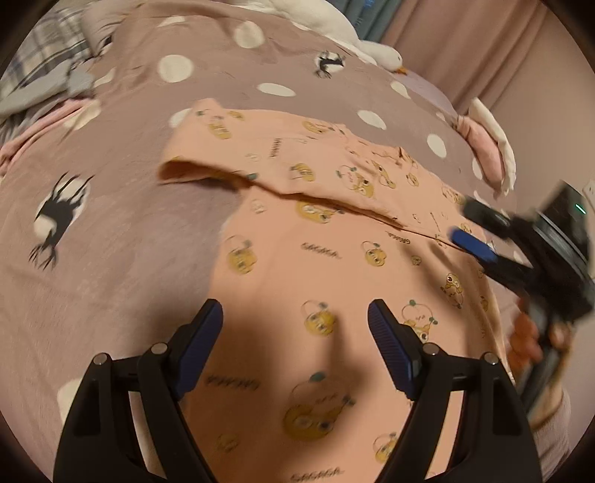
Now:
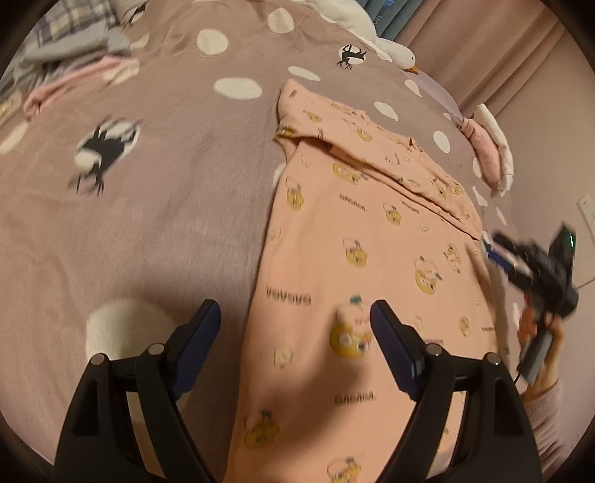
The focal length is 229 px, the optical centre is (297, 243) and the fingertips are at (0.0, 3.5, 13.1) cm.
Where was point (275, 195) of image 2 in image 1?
[215, 261]
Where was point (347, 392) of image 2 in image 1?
[307, 471]
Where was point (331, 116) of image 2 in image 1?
[299, 139]
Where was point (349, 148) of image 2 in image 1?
[317, 180]
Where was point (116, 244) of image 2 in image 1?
[70, 321]
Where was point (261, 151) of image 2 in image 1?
[210, 199]
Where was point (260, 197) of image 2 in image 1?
[204, 261]
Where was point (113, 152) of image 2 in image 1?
[64, 218]
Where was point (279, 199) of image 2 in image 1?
[220, 265]
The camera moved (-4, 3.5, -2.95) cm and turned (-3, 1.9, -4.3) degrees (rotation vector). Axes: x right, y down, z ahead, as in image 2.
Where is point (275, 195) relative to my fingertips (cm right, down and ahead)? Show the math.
Same point in image 1: (215, 261)
Lens distortion: small
With the camera's turn undone = (215, 261) rotated by (3, -1.9, 4.3) degrees = (206, 243)
Parallax in x = 206 − 275 = -69 px
Pixels from centre = 206 − 297 = -91 px
Depth = (focal length × move right − pixels from centre × move ahead) ÷ parallax = (229 × (-4) − (-91) × (-2.95)) ÷ (-69) = (-916 − 268.45) ÷ (-69) = -1184.45 ÷ (-69) = 17.2 cm
Right of the camera = (x − centre x) × depth ÷ focal length = (275 − 297) × 17.2 ÷ 229 = -1.7 cm
Down from the camera = (y − centre y) × depth ÷ focal length = (195 − 243) × 17.2 ÷ 229 = -3.6 cm
From the fingertips = (right, down, depth) − fingertips = (-1.7, -3.6, 17.2) − (0.0, 3.5, 13.1) = (-1.7, -7.1, 4.1) cm
Between the fingers? no
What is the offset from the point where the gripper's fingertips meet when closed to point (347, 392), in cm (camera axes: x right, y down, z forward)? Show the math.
Same point in image 1: (307, 471)
Lens distortion: too large to triangulate
Depth ≈ 12.2 cm
Right of the camera ≈ 3.2 cm
Down from the camera ≈ 9.6 cm
From the fingertips = (right, down, depth) − fingertips = (3.2, 9.6, 12.2) − (0.0, 3.5, 13.1) = (3.2, 6.1, -0.9) cm
Between the fingers? no
